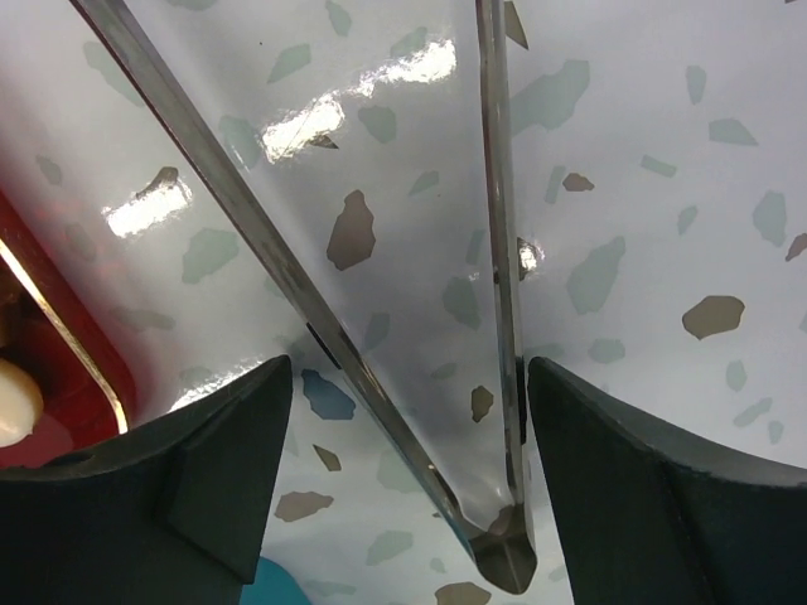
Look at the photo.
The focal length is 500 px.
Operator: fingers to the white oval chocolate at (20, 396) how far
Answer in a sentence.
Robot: Right now, the white oval chocolate at (20, 396) is 10.8 centimeters from the gripper tips.
